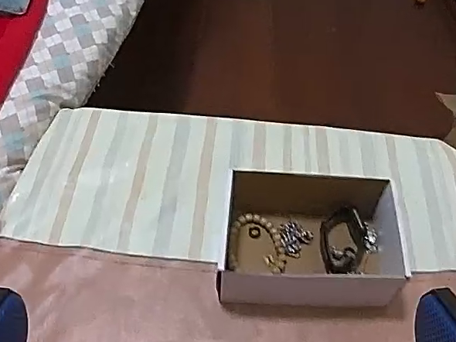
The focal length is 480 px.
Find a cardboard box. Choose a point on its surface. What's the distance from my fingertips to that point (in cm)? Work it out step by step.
Where the fingertips would meet: pixel (218, 276), depth ≈ 13.1 cm
Cardboard box: pixel (298, 199), depth ≈ 52.5 cm
Ahead = object depth - fingertip depth = 52.5 - 13.1 = 39.4 cm
Right of the fingertips ≈ 9.0 cm
Down from the fingertips ≈ 1.7 cm
Straight-line distance = sqrt(ahead^2 + right^2 + down^2) = sqrt(39.4^2 + 9.0^2 + 1.7^2) = 40.5 cm
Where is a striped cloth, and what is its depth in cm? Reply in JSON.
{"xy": [139, 184], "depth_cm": 57.2}
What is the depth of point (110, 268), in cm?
49.4
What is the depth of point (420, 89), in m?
1.410
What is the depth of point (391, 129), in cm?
128.8
